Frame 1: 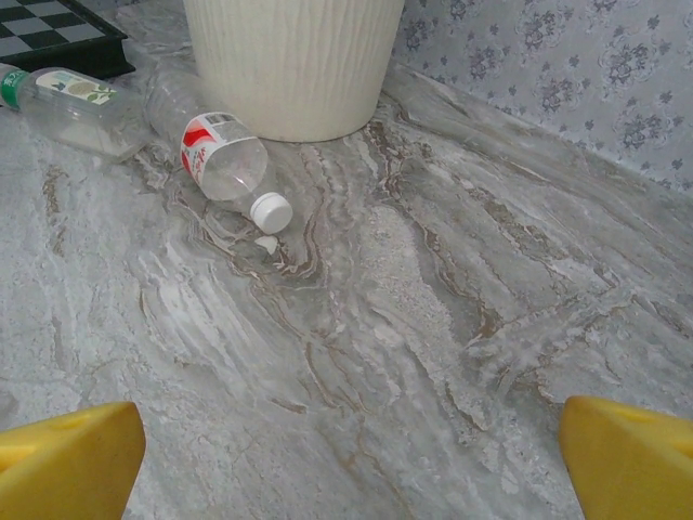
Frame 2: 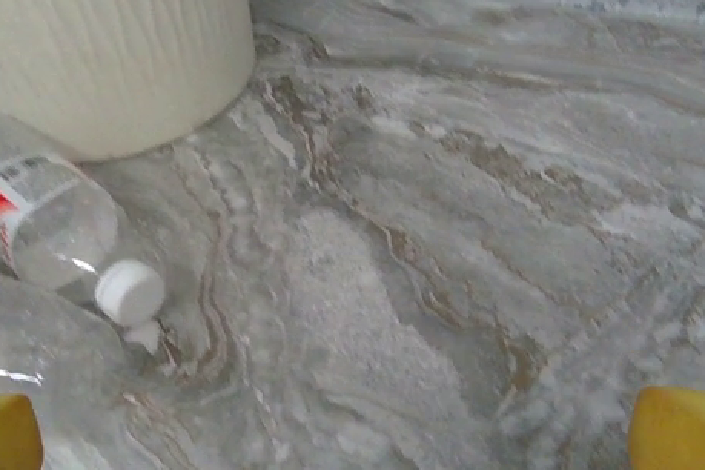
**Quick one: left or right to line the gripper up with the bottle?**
Left.

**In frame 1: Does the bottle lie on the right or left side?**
Left.

